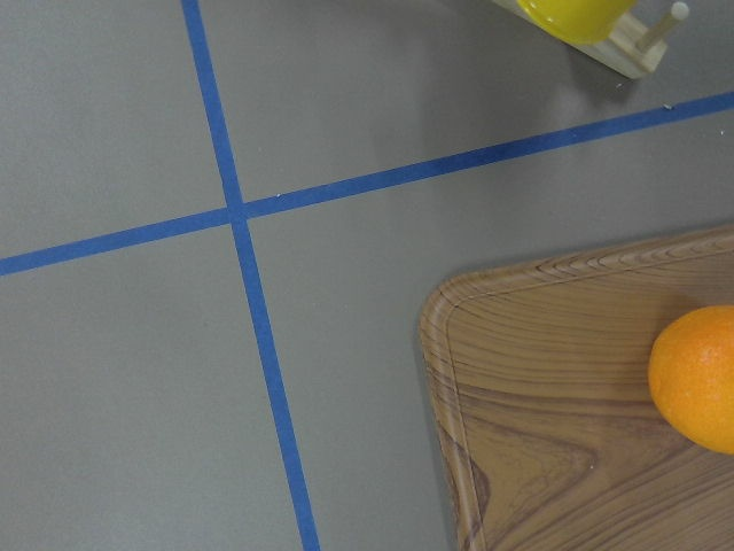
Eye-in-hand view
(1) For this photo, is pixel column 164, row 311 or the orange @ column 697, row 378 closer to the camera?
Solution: orange @ column 697, row 378
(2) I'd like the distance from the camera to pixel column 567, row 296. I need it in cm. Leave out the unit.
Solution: 30.6
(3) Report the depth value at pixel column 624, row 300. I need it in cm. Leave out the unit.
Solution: 30.6
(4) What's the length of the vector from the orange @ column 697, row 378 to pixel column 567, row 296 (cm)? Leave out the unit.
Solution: 7.7
